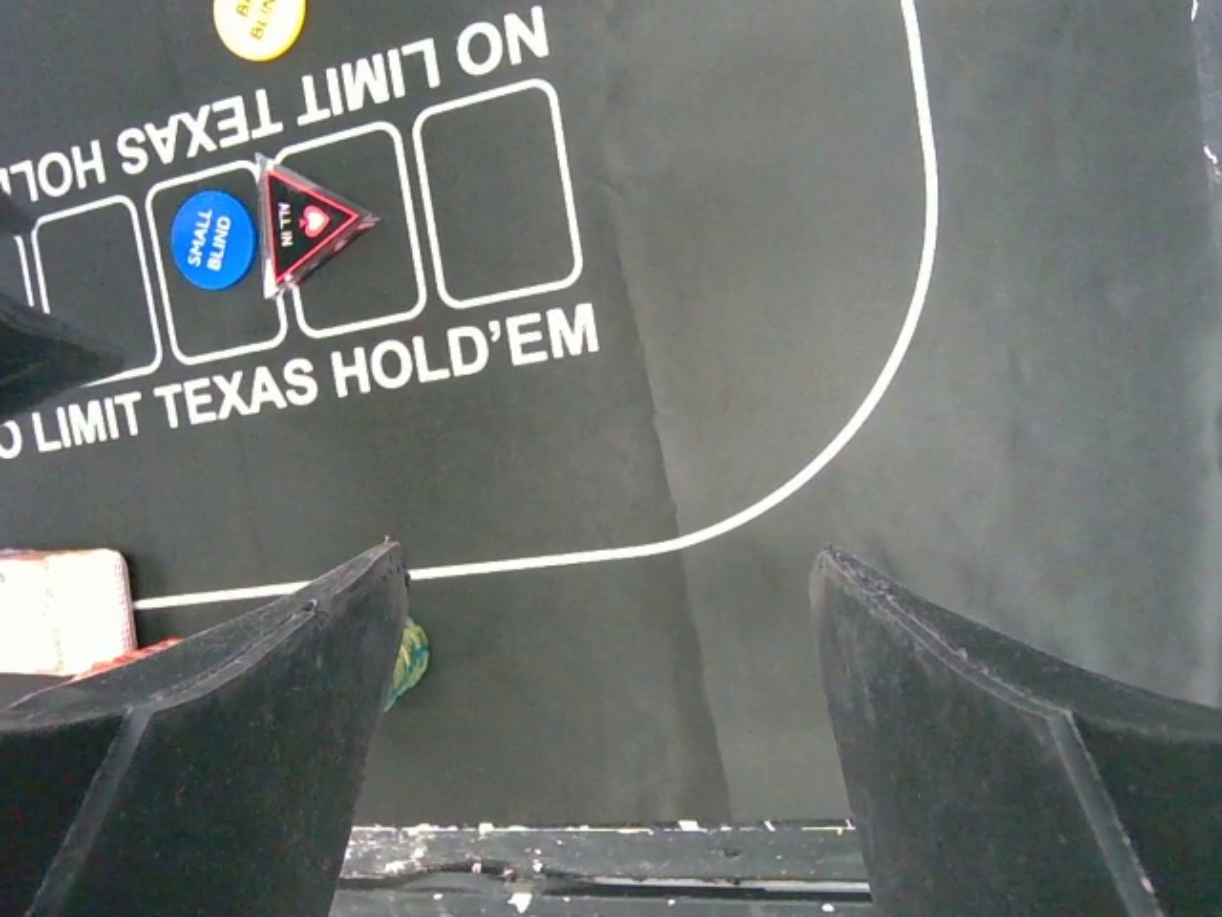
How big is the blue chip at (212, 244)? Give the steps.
Real size ≈ 4.9 cm
Edges: (212, 191), (212, 289)
Size in the image = 289 - 191 = 98 px
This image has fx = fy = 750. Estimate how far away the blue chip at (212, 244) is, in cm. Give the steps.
Distance from the camera = focal length × real size / size in the image = 750 × 4.9 / 98 = 37.5 cm
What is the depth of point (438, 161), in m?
0.351
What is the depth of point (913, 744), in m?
0.098
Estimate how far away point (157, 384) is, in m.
0.400
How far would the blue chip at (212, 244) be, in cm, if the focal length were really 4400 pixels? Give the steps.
Distance from the camera = focal length × real size / size in the image = 4400 × 4.9 / 98 = 220.0 cm
